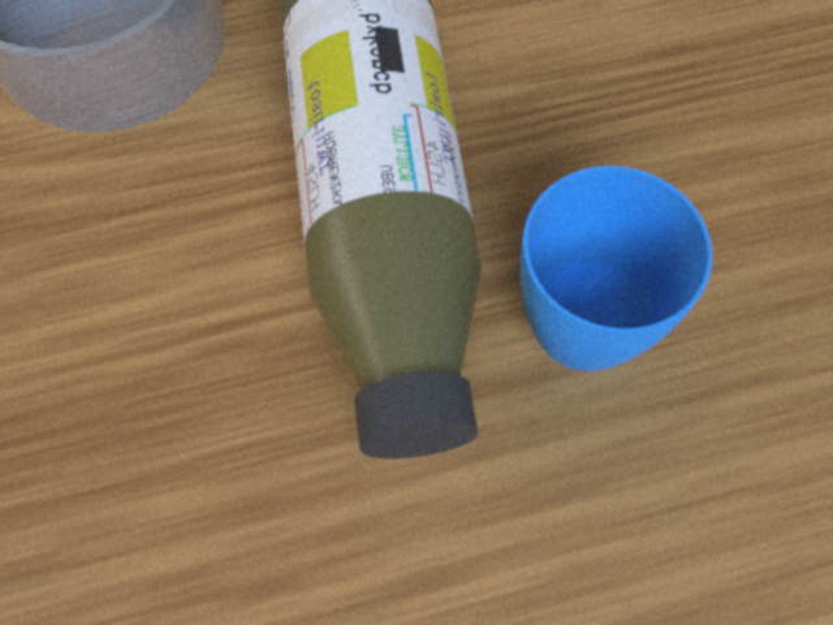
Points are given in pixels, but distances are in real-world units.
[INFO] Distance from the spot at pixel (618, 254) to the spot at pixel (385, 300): 7.6 centimetres
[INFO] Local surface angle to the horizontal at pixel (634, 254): 78°
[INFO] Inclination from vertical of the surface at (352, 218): 67°
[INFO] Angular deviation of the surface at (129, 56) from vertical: 0°
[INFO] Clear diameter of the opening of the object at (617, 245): 4.4 centimetres
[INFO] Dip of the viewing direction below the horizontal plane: 67°
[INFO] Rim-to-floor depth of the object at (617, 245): 4.0 centimetres
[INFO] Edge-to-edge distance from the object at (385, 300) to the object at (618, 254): 1.0 centimetres
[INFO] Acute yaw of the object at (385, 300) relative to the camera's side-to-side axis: 82°
